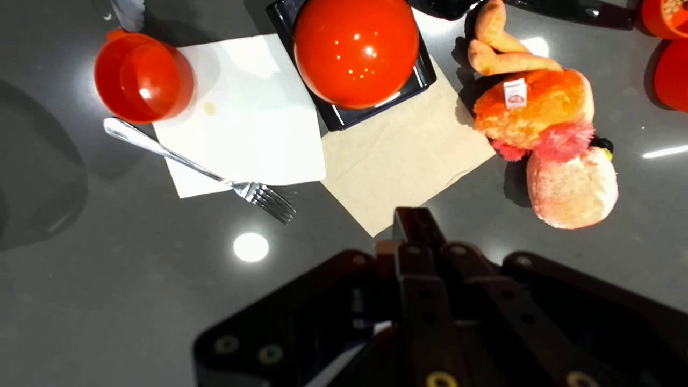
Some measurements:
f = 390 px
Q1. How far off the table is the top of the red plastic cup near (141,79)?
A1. 1.5 inches

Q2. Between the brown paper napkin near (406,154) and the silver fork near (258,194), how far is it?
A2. 6.4 inches

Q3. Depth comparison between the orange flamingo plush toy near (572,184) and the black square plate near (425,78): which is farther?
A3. The orange flamingo plush toy

